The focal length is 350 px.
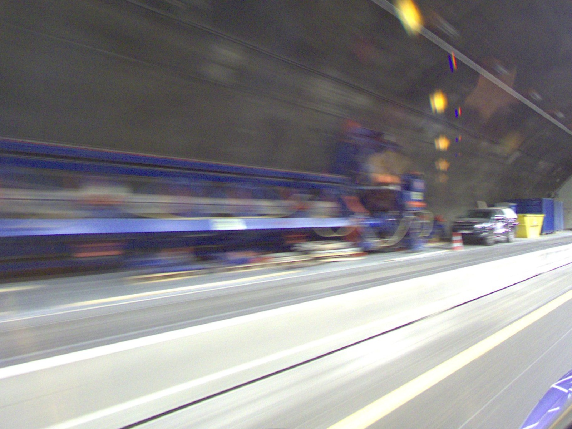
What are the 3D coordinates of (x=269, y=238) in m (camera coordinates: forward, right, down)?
(11.43, -0.54, 0.75)

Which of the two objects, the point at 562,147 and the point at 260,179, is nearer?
the point at 260,179

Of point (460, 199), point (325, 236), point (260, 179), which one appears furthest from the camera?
point (460, 199)

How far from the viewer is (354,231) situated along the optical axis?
11.8m

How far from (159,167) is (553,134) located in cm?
2776

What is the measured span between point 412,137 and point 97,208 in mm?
14322

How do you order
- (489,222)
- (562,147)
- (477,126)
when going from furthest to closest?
(562,147) → (477,126) → (489,222)

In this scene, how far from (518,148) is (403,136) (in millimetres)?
13170

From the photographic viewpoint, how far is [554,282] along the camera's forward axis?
7779 mm

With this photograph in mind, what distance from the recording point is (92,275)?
310 inches

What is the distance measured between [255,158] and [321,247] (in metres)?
3.77

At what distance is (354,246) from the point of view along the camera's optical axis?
1305cm

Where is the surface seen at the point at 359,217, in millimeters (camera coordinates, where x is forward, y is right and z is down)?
(12405, 2564, 95)

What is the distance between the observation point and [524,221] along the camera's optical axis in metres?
23.0

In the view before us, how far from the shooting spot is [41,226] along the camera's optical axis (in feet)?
20.4

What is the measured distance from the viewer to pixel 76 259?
7632mm

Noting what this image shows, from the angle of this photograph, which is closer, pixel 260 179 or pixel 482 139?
pixel 260 179

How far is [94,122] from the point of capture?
8.75m

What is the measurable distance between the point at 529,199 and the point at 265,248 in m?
25.3

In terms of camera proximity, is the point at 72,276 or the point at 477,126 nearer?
the point at 72,276

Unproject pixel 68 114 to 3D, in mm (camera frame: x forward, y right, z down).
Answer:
(8326, -5195, -2302)

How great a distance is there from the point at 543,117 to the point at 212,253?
22.0 metres

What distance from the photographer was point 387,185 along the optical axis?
13804 mm
